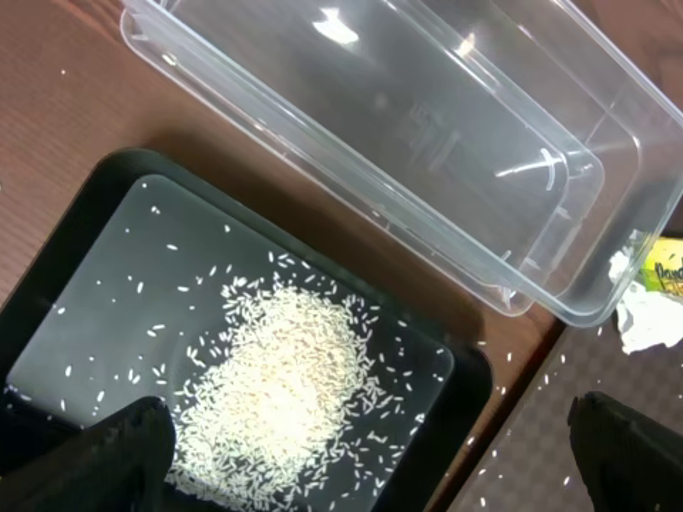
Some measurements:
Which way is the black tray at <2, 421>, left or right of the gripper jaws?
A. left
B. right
A
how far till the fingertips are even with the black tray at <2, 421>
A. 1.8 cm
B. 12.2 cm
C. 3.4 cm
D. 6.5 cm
B
